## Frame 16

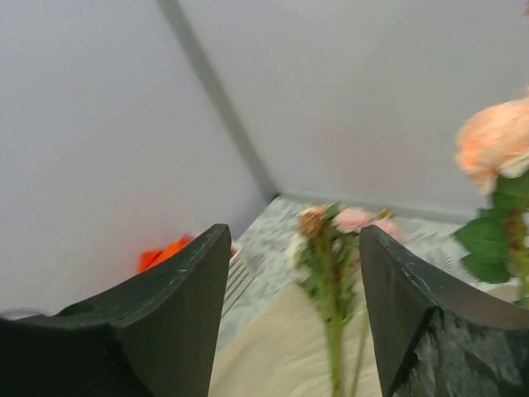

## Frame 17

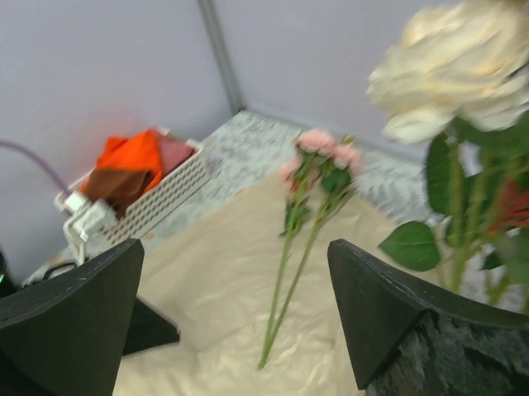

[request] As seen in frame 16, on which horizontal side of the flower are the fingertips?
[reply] Left.
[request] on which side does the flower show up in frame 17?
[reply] Right.
